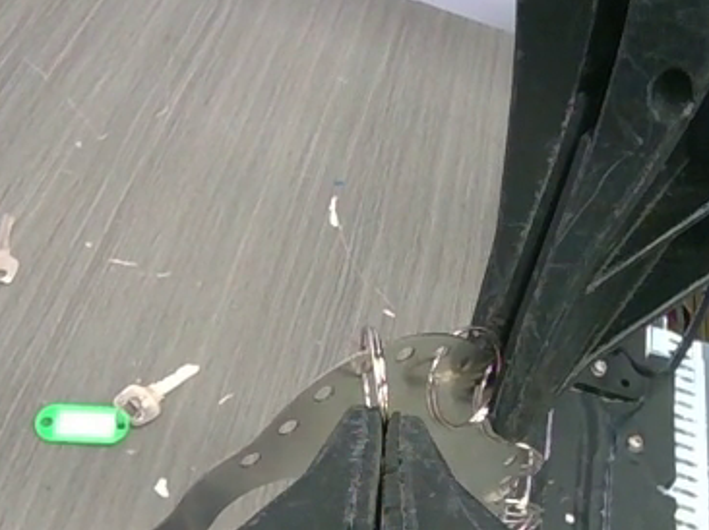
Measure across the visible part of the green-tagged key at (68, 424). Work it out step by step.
Real size ≈ 5.0 cm
Edges: (35, 424), (130, 424)
Apparent size = 130 - 35 = 95 px
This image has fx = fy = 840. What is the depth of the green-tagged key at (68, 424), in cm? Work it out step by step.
Distance from the camera = focal length · real size / apparent size = 840 · 5.0 / 95 = 44.2 cm
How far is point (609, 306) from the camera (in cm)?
18.9
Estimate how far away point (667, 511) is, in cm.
51.3
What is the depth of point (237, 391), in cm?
49.2
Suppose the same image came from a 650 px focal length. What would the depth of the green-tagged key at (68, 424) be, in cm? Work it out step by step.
Distance from the camera = focal length · real size / apparent size = 650 · 5.0 / 95 = 34.2 cm
